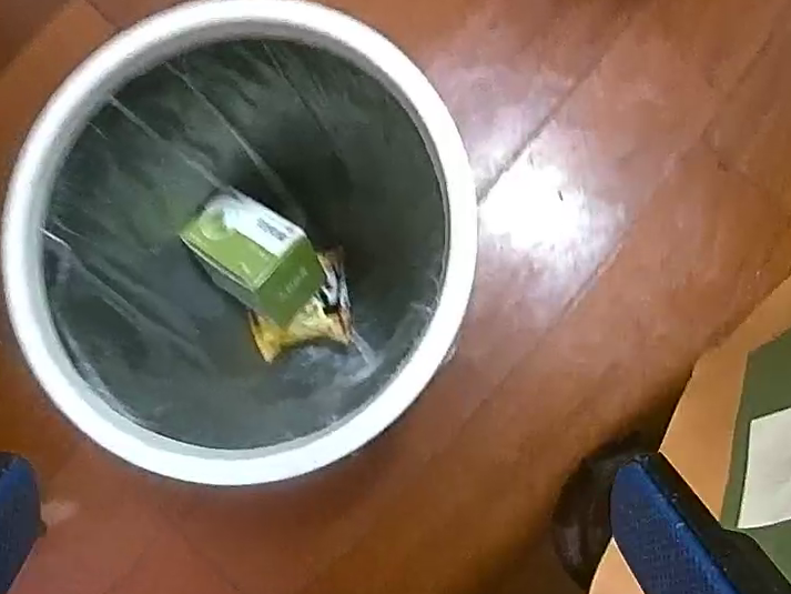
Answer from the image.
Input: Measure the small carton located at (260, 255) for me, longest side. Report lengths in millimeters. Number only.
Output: 109
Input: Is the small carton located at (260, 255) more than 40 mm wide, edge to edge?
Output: Yes.
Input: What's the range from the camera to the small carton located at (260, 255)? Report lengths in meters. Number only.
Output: 0.499
